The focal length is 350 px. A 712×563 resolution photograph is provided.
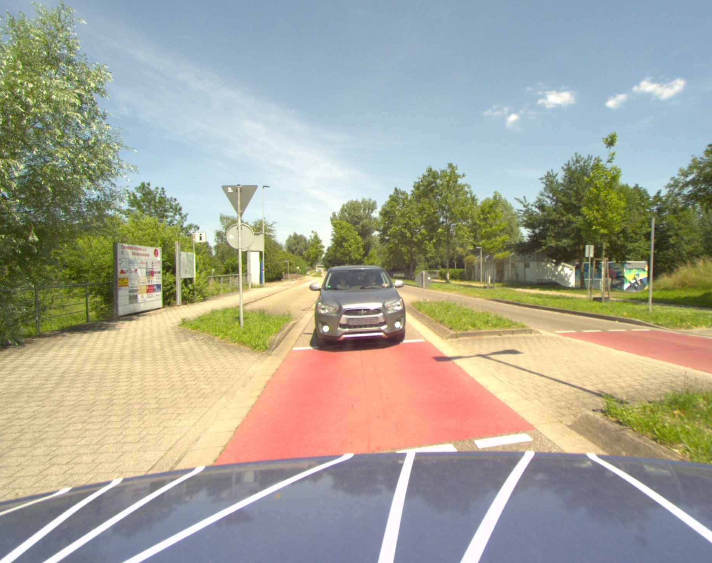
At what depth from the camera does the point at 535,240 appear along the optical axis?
29.1 meters

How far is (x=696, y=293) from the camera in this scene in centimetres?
1687

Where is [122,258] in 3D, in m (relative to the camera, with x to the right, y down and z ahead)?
(-6.46, -0.67, 11.25)

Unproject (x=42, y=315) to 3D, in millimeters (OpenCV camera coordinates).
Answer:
(-6756, 739, 9047)

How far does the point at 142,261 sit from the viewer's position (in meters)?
12.2

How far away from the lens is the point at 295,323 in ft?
36.7

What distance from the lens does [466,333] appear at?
24.2ft

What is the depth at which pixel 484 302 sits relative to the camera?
15901 millimetres

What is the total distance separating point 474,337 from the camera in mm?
7197

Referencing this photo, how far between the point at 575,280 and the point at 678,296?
15.7 m

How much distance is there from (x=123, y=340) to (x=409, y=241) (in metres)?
43.9

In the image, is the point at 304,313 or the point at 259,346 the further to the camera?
the point at 304,313

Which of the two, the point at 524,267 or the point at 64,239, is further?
the point at 524,267

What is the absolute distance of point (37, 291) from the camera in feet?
30.6

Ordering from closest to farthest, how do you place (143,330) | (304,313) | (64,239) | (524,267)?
(64,239), (143,330), (304,313), (524,267)

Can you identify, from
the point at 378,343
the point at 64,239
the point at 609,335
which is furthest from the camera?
the point at 64,239

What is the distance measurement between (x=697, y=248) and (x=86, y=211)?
211ft

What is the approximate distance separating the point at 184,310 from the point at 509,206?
2316 inches

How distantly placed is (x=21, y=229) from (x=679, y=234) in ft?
225

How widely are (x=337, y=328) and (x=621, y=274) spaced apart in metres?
38.3

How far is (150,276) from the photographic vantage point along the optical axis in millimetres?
12724

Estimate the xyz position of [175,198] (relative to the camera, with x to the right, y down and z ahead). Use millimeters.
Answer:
(-24350, -11711, 53797)

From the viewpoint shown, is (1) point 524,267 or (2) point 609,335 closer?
(2) point 609,335
